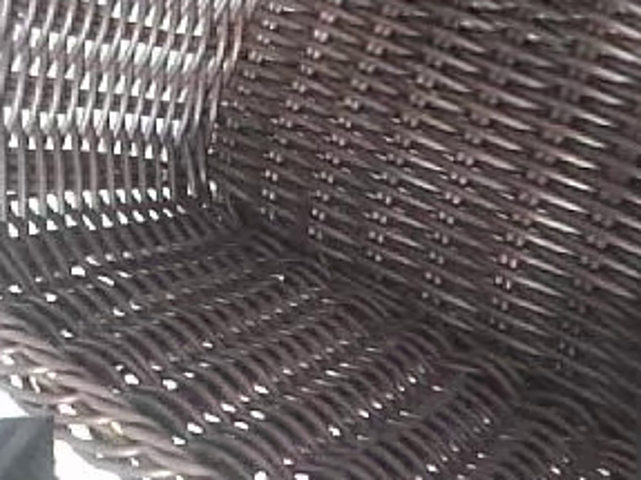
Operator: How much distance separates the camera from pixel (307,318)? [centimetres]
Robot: Pixel (307,318) lies at roughly 31.5 cm from the camera.
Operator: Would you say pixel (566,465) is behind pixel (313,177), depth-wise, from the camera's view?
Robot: No.
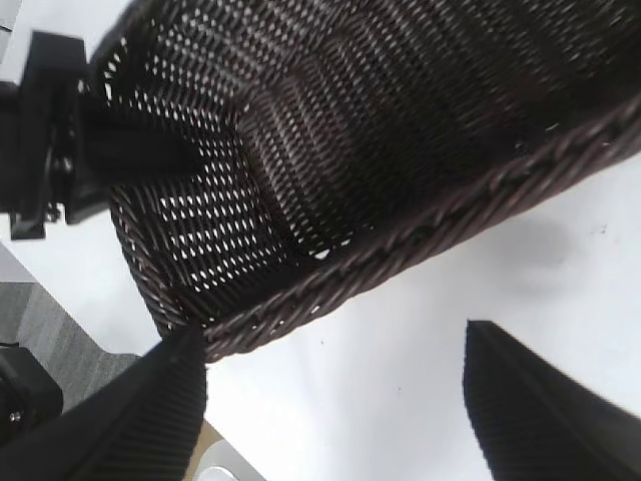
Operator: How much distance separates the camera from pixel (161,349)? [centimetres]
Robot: Pixel (161,349) lies at roughly 10.5 cm from the camera.
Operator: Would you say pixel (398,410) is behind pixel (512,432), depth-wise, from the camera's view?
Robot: Yes.
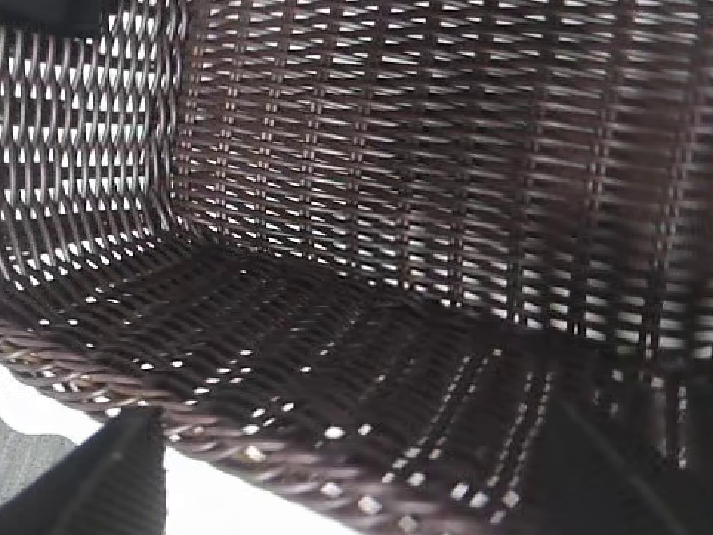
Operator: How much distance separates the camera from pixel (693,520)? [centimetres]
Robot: Pixel (693,520) lies at roughly 8.2 cm from the camera.
